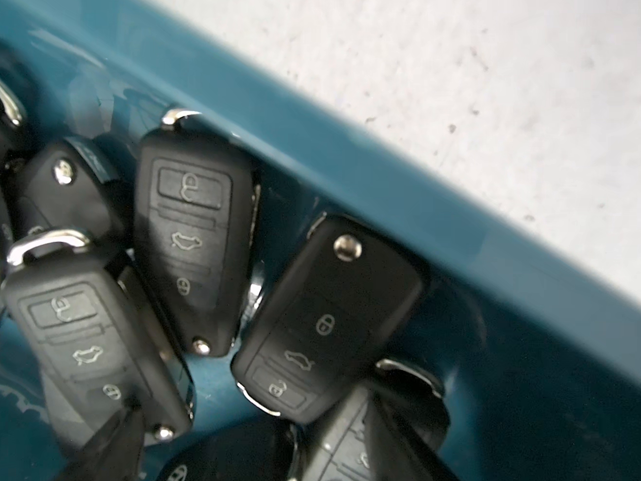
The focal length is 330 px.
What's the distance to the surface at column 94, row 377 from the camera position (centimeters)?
7.8 centimeters.
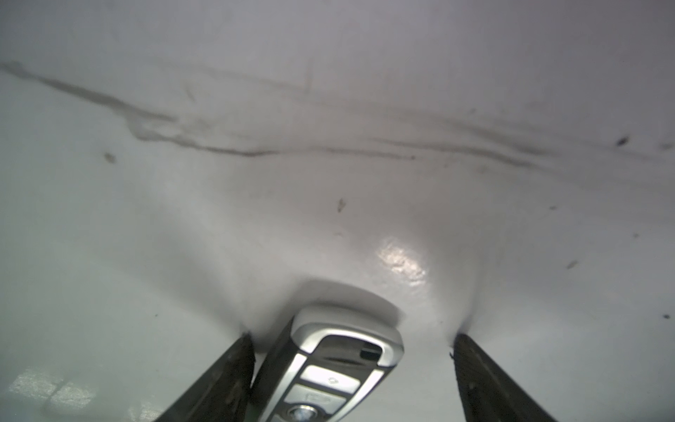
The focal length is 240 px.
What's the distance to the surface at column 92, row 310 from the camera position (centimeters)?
8.5 centimeters.
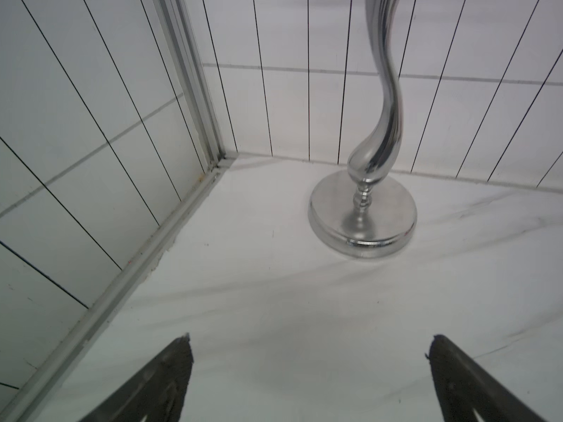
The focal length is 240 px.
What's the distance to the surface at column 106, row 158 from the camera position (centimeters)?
31.2 centimeters.
